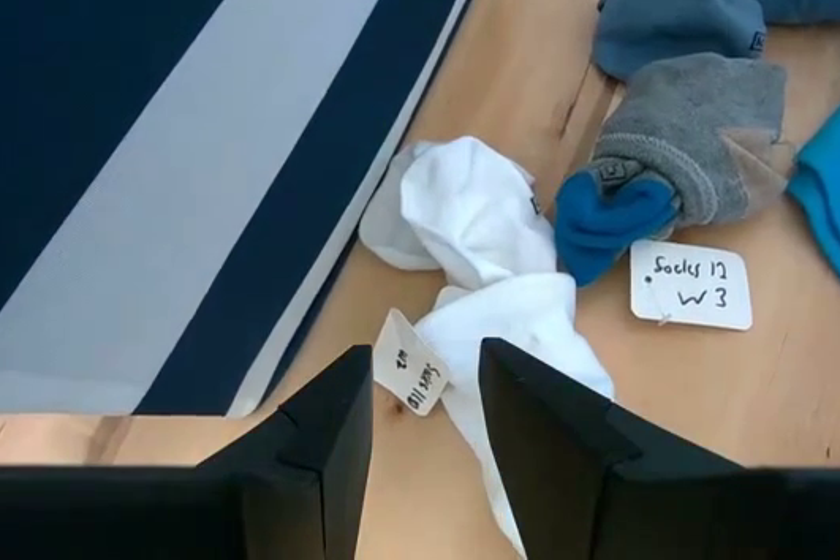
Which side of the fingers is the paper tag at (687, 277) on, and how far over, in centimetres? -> right: 12.6 cm
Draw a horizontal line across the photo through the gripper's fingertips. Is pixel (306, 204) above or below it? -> above
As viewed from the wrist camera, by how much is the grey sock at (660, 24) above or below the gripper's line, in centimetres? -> up: 8.9 cm
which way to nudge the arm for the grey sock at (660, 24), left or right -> right
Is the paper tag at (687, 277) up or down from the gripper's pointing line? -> down
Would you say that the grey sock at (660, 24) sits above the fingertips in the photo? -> yes
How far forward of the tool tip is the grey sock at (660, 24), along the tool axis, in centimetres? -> 18.6 cm
